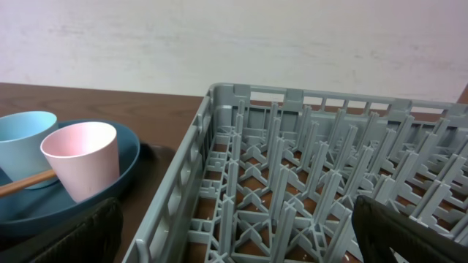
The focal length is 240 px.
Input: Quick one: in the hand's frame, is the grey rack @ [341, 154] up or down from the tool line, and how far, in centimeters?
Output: down 11.2
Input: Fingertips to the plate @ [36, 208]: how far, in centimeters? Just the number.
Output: 30.5
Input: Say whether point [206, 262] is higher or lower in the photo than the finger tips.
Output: Lower
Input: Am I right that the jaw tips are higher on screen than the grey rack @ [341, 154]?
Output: No
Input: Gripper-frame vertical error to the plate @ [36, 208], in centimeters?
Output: down 13.1
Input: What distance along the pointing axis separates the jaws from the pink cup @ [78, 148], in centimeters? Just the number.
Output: 18.5
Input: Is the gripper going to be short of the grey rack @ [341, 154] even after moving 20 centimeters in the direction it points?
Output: Yes
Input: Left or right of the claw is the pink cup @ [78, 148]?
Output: left
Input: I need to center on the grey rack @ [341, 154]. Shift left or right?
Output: right
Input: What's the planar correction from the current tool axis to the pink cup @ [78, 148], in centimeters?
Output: left 19.3; down 7.2
